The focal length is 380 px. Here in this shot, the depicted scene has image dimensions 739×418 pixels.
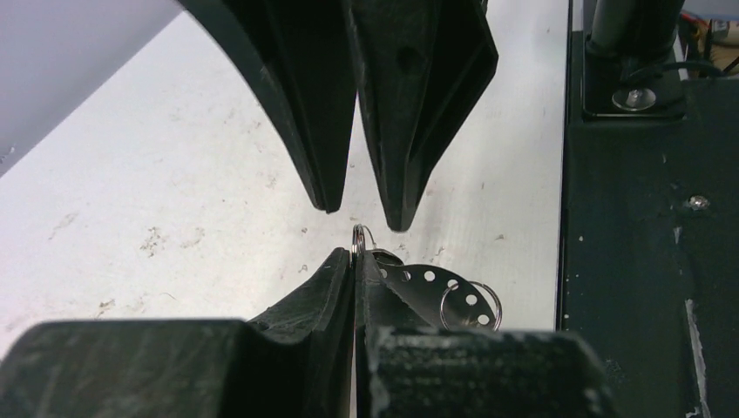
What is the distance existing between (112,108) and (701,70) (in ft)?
2.337

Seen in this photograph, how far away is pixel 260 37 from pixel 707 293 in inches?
10.48

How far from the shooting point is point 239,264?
0.315m

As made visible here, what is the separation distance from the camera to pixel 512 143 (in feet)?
1.046

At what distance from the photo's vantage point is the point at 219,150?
42.5 cm

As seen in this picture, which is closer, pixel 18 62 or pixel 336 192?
pixel 336 192

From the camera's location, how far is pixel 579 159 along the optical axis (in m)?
0.291

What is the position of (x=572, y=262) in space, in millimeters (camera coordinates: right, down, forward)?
(134, 32, 244)

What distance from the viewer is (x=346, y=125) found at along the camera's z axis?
17.1 cm

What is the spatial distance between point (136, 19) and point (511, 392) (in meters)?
0.902

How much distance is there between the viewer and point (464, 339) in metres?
0.032

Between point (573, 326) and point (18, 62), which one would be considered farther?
point (18, 62)

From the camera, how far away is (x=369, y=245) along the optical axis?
292mm

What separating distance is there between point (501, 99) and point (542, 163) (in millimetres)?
90

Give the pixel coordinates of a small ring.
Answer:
[359, 238]

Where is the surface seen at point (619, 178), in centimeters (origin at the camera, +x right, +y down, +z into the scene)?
(18.3, -2.6, 27.2)

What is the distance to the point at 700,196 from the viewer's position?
0.814 ft

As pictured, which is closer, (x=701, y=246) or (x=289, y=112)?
(x=289, y=112)
